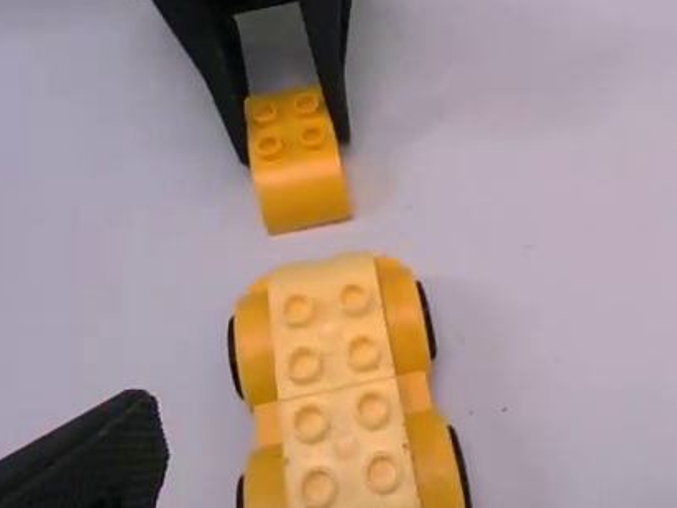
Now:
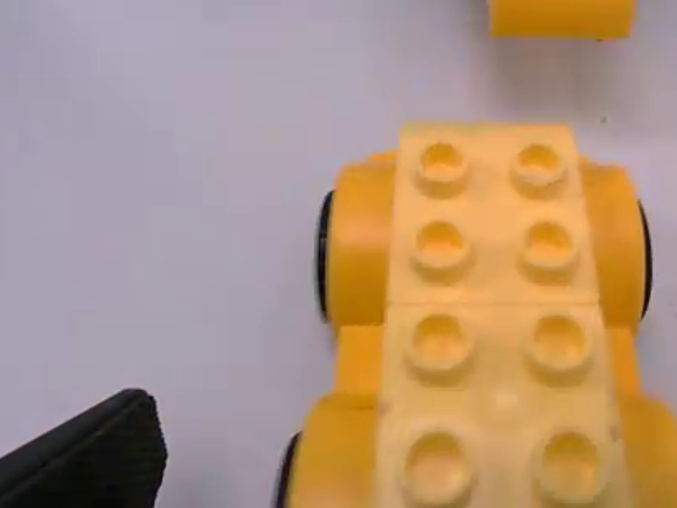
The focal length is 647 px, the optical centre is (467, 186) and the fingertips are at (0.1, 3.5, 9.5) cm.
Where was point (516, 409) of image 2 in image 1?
[353, 447]
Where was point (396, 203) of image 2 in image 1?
[273, 337]
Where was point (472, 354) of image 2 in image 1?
[327, 423]
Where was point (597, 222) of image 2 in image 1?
[392, 309]
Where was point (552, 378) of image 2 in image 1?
[371, 427]
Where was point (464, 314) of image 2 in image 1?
[320, 402]
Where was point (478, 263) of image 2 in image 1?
[325, 369]
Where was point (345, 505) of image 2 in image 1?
out of view
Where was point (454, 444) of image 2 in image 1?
[324, 473]
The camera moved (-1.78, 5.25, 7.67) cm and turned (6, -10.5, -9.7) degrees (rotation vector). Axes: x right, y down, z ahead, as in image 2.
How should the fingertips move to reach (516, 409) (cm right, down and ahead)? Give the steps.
In image 1: (353, 447)
Lens distortion: small
With the camera's turn undone = (353, 447) rotated by (-6, 10.5, 9.7) degrees = (421, 509)
Disparity in y = 509 - 409 = 100 px
Pixels from centre = 509 - 186 = 323 px
Depth = (focal length * move down - pixels from centre * move ahead) / disparity = (647 * 5.25 - 323 * 7.67) / 100 = (3396.75 - 2477.41) / 100 = 919.34 / 100 = 9.2 cm
Right of the camera = (x - centre x) * depth / focal length = (516 - 467) * 9.2 / 647 = 0.7 cm
Down from the camera = (y - centre y) * depth / focal length = (409 - 186) * 9.2 / 647 = 3.2 cm
From the fingertips = (right, down, depth) - fingertips = (0.7, 3.2, 9.2) - (0.1, 3.5, 9.5) = (0.6, -0.3, -0.3) cm
Would closing now pinch that exact spot? yes
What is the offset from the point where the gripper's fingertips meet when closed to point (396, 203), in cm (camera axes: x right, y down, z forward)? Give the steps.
In image 1: (273, 337)
Lens distortion: small
With the camera's turn undone = (273, 337) rotated by (-6, 10.5, 9.7) degrees = (365, 378)
Disparity in y = 378 - 203 = 175 px
Pixels from centre = 378 - 186 = 192 px
Depth = (focal length * move down - pixels from centre * move ahead) / disparity = (647 * 5.25 - 192 * 7.67) / 175 = (3396.75 - 1472.64) / 175 = 1924.11 / 175 = 11.0 cm
Right of the camera = (x - centre x) * depth / focal length = (396 - 467) * 11.0 / 647 = -1.2 cm
Down from the camera = (y - centre y) * depth / focal length = (203 - 186) * 11.0 / 647 = 0.3 cm
From the fingertips = (right, down, depth) - fingertips = (-1.2, 0.3, 11.0) - (0.1, 3.5, 9.5) = (-1.3, -3.2, 1.5) cm
Would closing now pinch that exact spot? no
